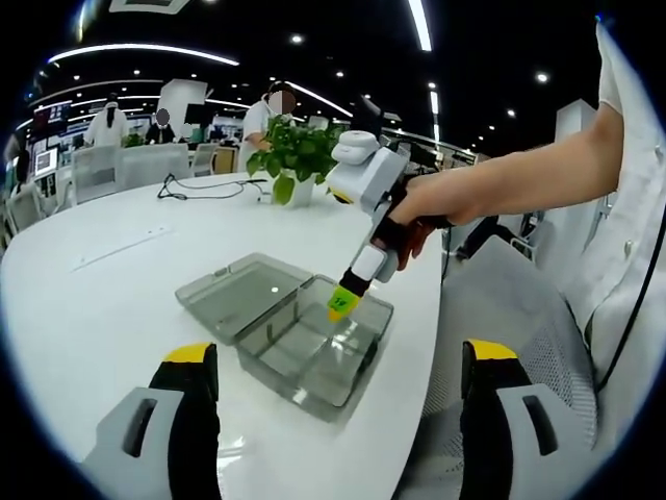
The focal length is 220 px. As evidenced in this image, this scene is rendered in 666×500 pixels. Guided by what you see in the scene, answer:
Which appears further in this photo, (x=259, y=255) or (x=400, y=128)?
(x=400, y=128)

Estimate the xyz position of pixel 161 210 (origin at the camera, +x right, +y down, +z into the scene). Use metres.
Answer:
(-0.523, -0.113, 0.489)

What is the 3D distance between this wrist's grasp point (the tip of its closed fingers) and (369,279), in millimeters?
92

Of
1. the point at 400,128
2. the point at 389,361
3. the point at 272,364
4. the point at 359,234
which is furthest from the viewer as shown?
the point at 400,128

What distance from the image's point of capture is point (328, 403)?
0.447ft

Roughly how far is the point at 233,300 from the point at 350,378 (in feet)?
0.541

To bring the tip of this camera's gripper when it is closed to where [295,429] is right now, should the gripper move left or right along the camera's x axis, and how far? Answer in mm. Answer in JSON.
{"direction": "left", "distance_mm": 41}

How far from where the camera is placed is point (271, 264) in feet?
1.089

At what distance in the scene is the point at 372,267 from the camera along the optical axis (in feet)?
0.635

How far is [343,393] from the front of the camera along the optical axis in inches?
7.36

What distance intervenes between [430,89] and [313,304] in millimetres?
4759

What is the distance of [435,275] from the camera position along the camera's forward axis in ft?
1.550

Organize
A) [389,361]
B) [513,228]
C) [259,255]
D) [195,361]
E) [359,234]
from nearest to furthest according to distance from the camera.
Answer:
1. [195,361]
2. [389,361]
3. [259,255]
4. [359,234]
5. [513,228]

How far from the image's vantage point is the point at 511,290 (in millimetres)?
236

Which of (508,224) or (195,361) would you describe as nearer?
(195,361)

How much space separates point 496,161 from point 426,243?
0.525 metres

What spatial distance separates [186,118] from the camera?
235.0 cm

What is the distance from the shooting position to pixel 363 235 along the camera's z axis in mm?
602

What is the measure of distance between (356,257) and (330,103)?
580.2cm

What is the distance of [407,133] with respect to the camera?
5022 mm

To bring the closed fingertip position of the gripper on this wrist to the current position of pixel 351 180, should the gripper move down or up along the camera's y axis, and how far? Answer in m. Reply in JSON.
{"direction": "up", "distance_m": 0.124}

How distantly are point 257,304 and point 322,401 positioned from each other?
14.6 cm

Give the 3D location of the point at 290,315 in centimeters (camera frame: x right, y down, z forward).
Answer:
(-5.8, 8.2, 25.9)

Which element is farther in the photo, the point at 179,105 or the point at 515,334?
the point at 179,105

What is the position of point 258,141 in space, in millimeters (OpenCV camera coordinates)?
(-542, -738, 1305)

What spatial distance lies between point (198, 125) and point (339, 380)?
4.058 meters

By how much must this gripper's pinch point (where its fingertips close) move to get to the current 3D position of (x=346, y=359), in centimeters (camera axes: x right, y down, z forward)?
(0.6, 6.9, 11.3)
